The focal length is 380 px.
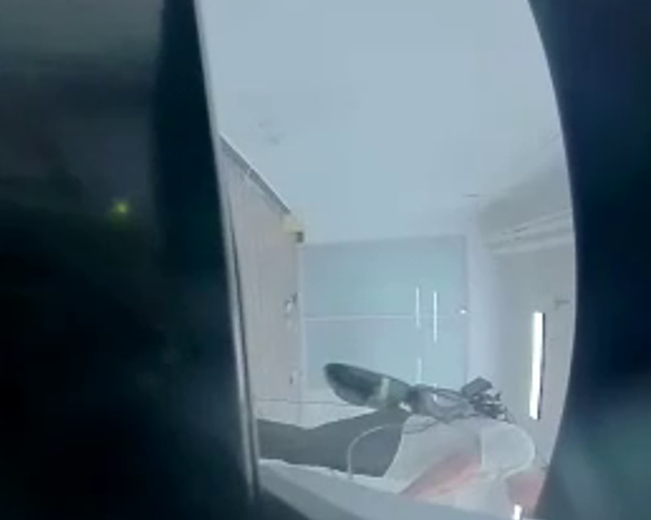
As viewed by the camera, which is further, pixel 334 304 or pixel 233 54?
pixel 334 304

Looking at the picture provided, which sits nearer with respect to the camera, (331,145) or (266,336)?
(331,145)

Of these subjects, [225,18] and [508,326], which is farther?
[508,326]

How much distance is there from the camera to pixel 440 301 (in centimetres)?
521.0

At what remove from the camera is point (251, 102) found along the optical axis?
5.561 ft

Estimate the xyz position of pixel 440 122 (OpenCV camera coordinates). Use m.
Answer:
(0.648, -0.738, 2.143)

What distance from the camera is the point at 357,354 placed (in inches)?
201.55

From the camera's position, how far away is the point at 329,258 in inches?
212.33

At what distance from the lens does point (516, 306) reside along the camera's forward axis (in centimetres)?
509.2

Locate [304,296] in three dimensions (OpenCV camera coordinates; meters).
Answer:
(-0.281, 0.500, 5.336)

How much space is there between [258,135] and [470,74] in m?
1.124

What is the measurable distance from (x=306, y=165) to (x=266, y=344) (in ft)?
4.912

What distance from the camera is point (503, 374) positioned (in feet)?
16.227

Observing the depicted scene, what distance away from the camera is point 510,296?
5125 millimetres

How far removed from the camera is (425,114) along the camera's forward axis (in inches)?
80.15

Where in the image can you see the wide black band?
(39, 203)

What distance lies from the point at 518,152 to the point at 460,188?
1.082 m

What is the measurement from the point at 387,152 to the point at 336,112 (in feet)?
2.505
